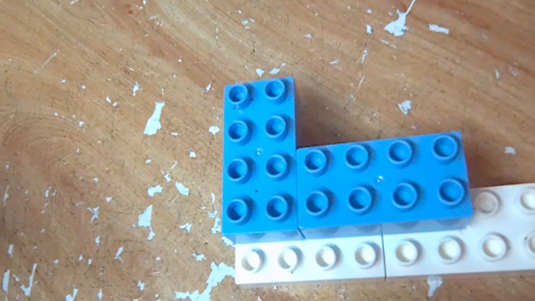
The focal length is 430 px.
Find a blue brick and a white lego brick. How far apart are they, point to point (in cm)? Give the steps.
Blue brick: pixel (398, 180), depth ~ 16.4 cm
White lego brick: pixel (508, 238), depth ~ 17.5 cm
Offset across the image ~ 5.3 cm
Depth offset = 17.5 - 16.4 = 1.1 cm
Straight-line distance = sqrt(offset across the image**2 + depth offset**2) = sqrt(5.3**2 + 1.1**2) = 5.4 cm
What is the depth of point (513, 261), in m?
0.173
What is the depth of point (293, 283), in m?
0.193
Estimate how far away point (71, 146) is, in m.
0.257
